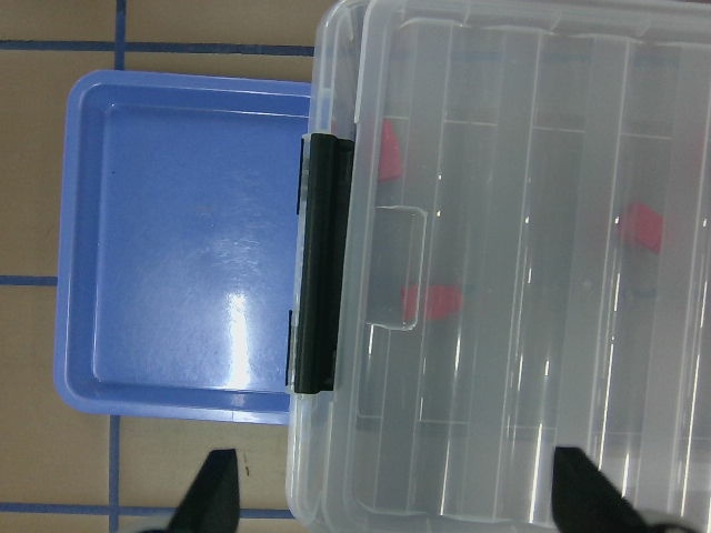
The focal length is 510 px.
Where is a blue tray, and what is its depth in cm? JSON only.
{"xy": [179, 232], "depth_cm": 52.1}
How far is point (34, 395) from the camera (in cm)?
52.4
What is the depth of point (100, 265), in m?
0.519
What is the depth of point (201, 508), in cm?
11.3
